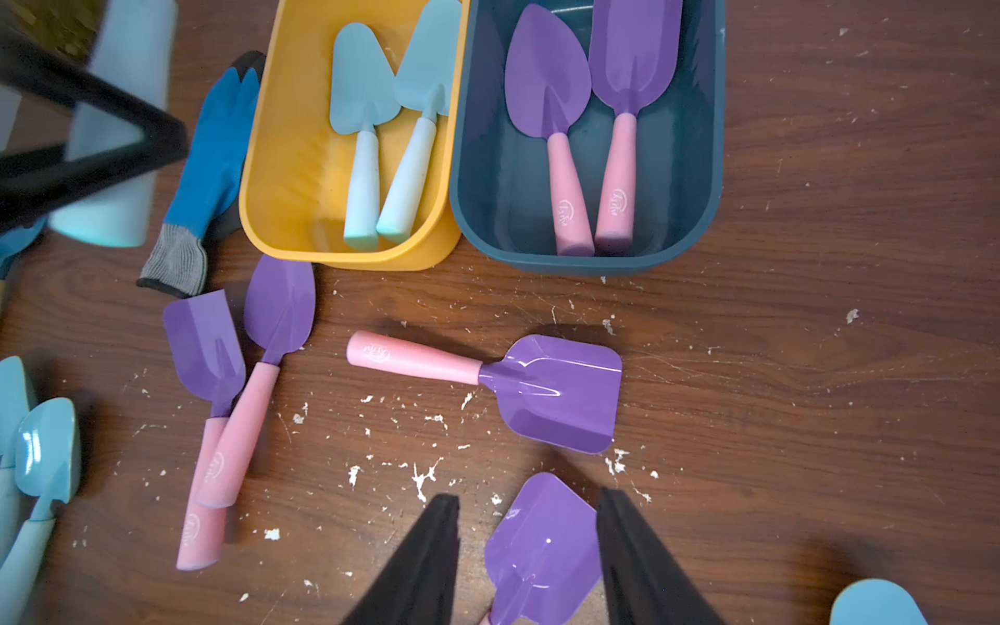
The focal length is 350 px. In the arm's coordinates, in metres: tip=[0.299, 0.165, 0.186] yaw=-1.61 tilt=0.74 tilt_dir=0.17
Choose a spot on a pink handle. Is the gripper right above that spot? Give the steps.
Pink handle: at (380, 352)
Where the gripper would land: (556, 450)
Gap right in the image: about -0.131 m
Gap up in the image: about 0.066 m
Image right, in the arm's axes = (cos(yaw), sin(yaw)) = (cos(-1.61), sin(-1.61)) = (-0.039, -0.999)
Image up, in the arm's axes = (-sin(yaw), cos(yaw)) = (0.999, -0.039)
Move = gap right * image right + gap up * image up = -0.131 * (-0.039, -0.999) + 0.066 * (0.999, -0.039) = (0.071, 0.128) m
Goal = tip + move = (0.299, 0.165) + (0.071, 0.128) = (0.370, 0.293) m
Length of the move = sqrt(0.071^2 + 0.128^2) = 0.146 m
Lined up (within 0.02 m)? 0.146 >= 0.02, so no
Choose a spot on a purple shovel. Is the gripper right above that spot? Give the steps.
Purple shovel: at (637, 27)
Where the gripper would land: (556, 450)
Gap right in the image: about 0.073 m
Gap up in the image: about 0.299 m
Image right, in the arm's axes = (cos(yaw), sin(yaw)) = (cos(-1.61), sin(-1.61)) = (-0.039, -0.999)
Image up, in the arm's axes = (-sin(yaw), cos(yaw)) = (0.999, -0.039)
Move = gap right * image right + gap up * image up = 0.073 * (-0.039, -0.999) + 0.299 * (0.999, -0.039) = (0.296, -0.085) m
Goal = tip + move = (0.299, 0.165) + (0.296, -0.085) = (0.595, 0.080) m
Length of the move = sqrt(0.296^2 + (-0.085)^2) = 0.308 m
Lined up (within 0.02 m)? 0.308 >= 0.02, so no
